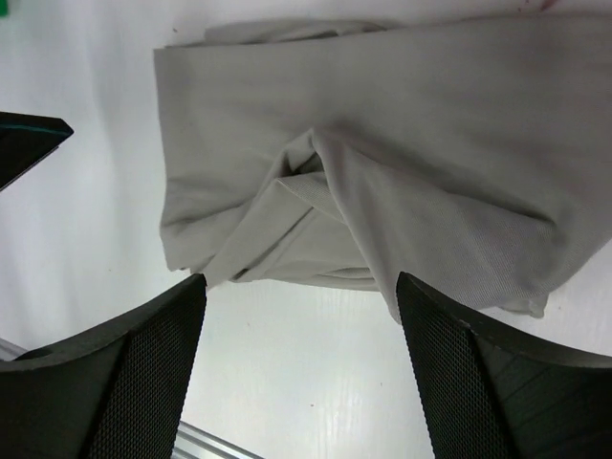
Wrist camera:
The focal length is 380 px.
distance gripper fingertips→the fabric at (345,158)?
A) 10.0 centimetres
B) 16.2 centimetres
C) 6.2 centimetres
-> A)
